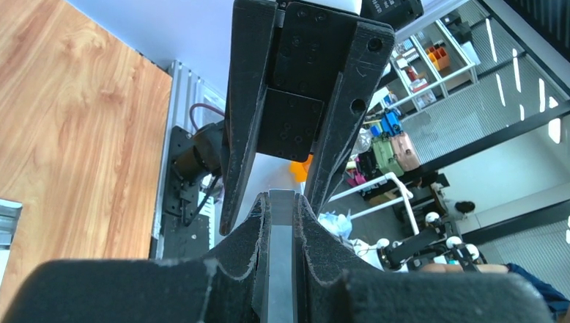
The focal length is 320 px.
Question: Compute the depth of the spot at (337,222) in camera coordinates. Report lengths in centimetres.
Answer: 168.3 cm.

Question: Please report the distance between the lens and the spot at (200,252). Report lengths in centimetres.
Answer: 56.4 cm.

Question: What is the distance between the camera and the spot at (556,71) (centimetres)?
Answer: 367.6 cm.

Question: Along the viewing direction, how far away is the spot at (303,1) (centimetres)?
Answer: 17.4 cm.

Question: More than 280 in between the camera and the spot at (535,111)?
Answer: No.

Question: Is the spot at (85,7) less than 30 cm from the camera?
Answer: No.

